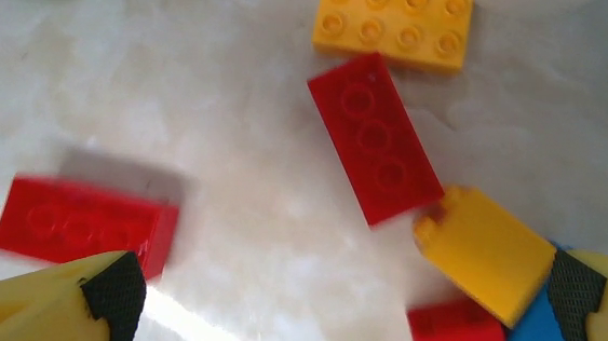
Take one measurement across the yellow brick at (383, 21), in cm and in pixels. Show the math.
Actual size ≈ 6.3 cm
Edge pixels: (318, 11), (467, 35)
Size in the image = √((467 - 318)² + (35 - 11)²) = 151 px
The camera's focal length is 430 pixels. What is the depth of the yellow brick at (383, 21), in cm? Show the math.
Distance = focal length × actual size / size in the image = 430 × 6.3 / 151 = 17.9 cm
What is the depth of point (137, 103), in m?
0.197
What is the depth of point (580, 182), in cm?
18.3
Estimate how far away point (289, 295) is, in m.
0.183
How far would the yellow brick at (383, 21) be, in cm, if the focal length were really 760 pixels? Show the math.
Distance = focal length × actual size / size in the image = 760 × 6.3 / 151 = 31.7 cm
